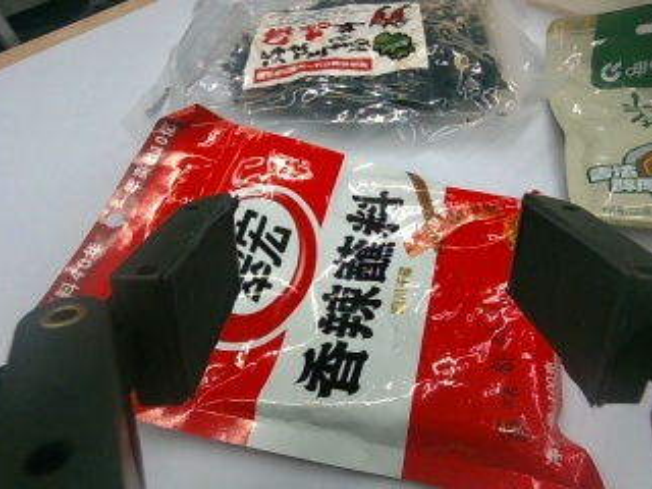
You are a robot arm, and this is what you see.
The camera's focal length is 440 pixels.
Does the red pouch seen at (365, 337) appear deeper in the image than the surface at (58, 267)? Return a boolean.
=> false
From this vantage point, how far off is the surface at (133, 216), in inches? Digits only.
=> 8.4
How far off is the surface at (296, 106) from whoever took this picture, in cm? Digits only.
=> 26.9
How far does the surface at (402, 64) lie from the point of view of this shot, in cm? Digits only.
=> 27.2
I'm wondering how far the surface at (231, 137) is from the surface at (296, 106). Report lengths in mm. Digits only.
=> 48
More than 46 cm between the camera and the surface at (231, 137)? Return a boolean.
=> false
